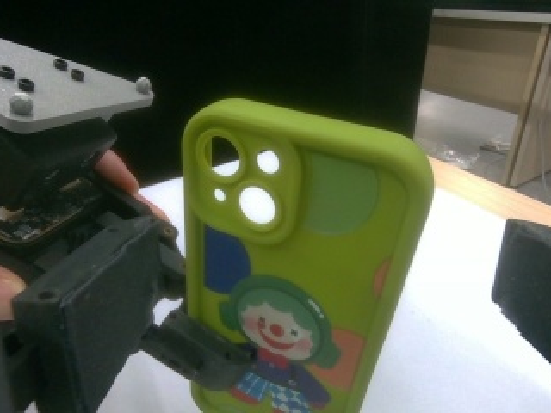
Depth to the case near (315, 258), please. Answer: 94 millimeters
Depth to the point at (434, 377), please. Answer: 237 millimeters
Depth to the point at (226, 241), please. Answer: 110 millimeters
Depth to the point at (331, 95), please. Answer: 1425 millimeters
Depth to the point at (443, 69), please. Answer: 1769 millimeters
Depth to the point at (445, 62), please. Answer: 1743 millimeters
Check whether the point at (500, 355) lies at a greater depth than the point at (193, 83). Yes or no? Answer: no
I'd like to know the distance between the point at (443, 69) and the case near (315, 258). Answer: 1976 millimeters
